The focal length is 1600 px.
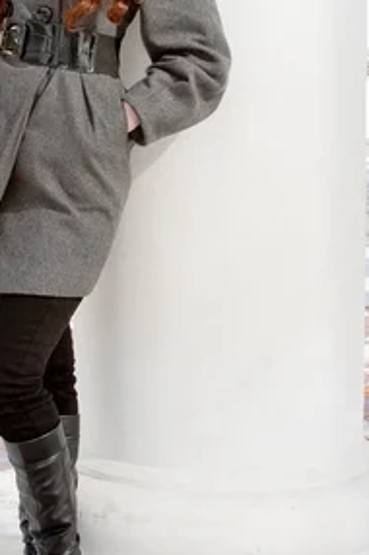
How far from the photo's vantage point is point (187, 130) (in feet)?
9.76

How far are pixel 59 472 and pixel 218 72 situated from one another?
777 millimetres

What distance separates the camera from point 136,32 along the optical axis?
2974 mm

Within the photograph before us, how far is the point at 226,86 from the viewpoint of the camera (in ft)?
9.52

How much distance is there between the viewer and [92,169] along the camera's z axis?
2.81 metres

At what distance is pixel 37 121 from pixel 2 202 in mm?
168

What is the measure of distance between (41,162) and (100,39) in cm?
26

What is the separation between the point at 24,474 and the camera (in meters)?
2.92

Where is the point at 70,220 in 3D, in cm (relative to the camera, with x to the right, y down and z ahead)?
(-20, -10, 282)

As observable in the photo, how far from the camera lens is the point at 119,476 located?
10.0ft

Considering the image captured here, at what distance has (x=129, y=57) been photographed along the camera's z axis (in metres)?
3.00

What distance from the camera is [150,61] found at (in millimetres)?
2977

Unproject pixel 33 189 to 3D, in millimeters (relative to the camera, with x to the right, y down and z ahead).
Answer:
(-266, -156, 2821)

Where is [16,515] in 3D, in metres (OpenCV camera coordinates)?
(-0.44, 0.62, 4.24)

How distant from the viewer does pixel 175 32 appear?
2.83 m
